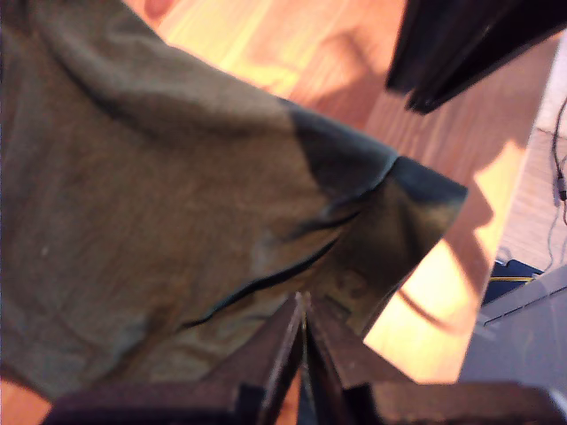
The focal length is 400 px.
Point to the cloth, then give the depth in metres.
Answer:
(160, 204), 0.210 metres

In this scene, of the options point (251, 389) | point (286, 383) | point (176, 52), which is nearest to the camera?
point (251, 389)

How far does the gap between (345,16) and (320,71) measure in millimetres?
47

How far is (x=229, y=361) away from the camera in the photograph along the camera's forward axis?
0.088 metres

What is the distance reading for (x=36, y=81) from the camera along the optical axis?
0.746 feet

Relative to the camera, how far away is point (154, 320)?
0.191 meters

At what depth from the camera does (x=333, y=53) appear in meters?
0.249

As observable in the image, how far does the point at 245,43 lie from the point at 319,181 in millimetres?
109

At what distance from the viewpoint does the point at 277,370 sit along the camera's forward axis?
0.084m

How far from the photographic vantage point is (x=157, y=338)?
0.617 ft

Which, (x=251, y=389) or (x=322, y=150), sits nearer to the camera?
(x=251, y=389)

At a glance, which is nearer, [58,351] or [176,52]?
[58,351]

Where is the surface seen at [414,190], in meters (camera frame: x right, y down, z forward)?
(0.058, -0.014, 0.192)

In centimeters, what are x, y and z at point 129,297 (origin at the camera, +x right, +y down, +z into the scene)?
(-7.9, 3.7, 19.4)

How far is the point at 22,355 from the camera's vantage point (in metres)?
0.185

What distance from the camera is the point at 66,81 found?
228mm

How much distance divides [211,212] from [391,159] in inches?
3.77

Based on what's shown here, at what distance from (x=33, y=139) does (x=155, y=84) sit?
2.85 inches
